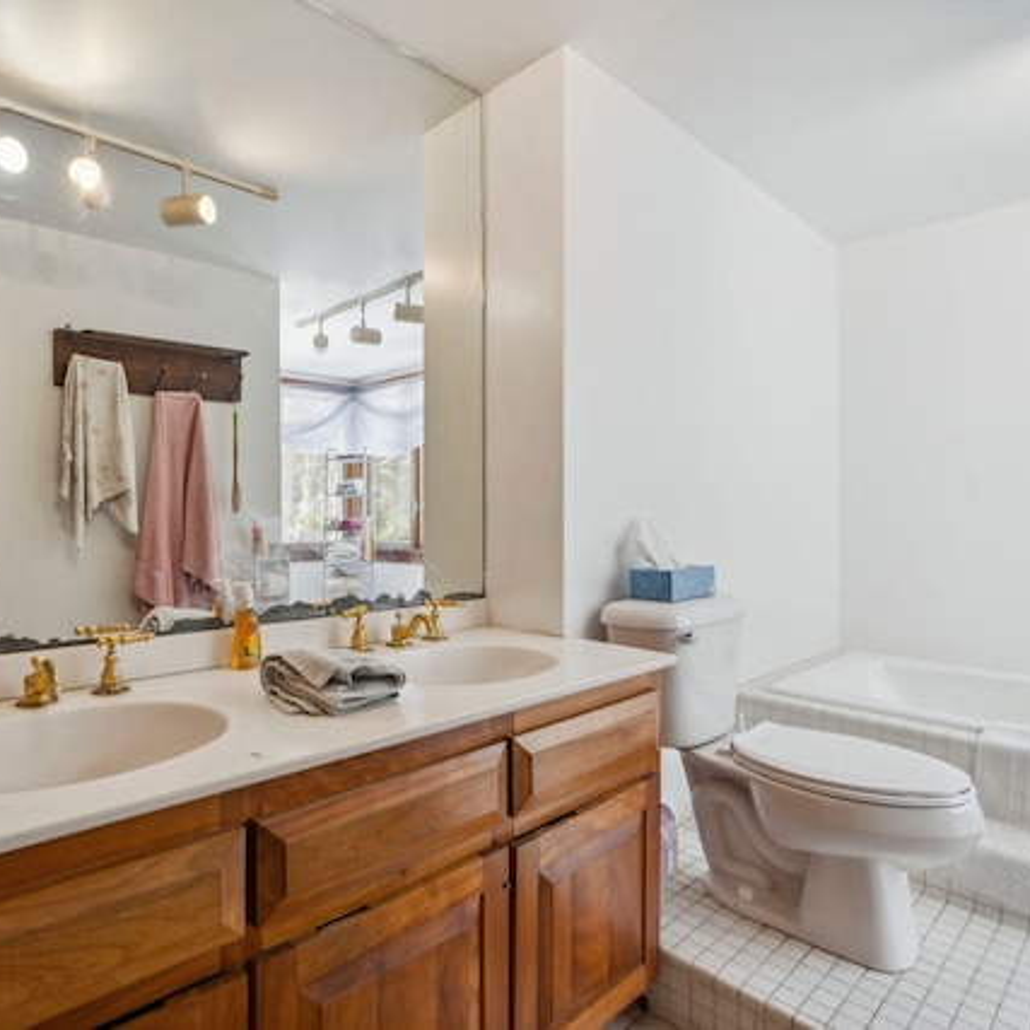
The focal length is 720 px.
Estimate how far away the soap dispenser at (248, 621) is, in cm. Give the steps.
Edge pixels: (247, 583), (246, 670)
True size ≈ 17.9 cm
Apparent size = √((247 − 246)² + (670 − 583)²) = 87 px
Distance from the camera = focal length × true size ÷ apparent size = 720 × 17.9 ÷ 87 = 148.1 cm
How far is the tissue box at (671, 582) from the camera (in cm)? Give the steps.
Edge pixels: (627, 586), (716, 582)
True size ≈ 24.0 cm
Apparent size = √((716 − 627)² + (586 − 582)²) = 89 px
Distance from the camera = focal length × true size ÷ apparent size = 720 × 24.0 ÷ 89 = 194.2 cm
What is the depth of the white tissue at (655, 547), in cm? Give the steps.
Edge pixels: (625, 561), (682, 561)
True size ≈ 16.1 cm
Apparent size = 682 − 625 = 57 px
Distance from the camera = focal length × true size ÷ apparent size = 720 × 16.1 ÷ 57 = 203.4 cm
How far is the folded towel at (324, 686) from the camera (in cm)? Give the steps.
Edge pixels: (259, 679), (404, 686)
True size ≈ 24.1 cm
Apparent size = √((404 − 259)² + (686 − 679)²) = 145 px
Distance from the camera = focal length × true size ÷ apparent size = 720 × 24.1 ÷ 145 = 119.7 cm
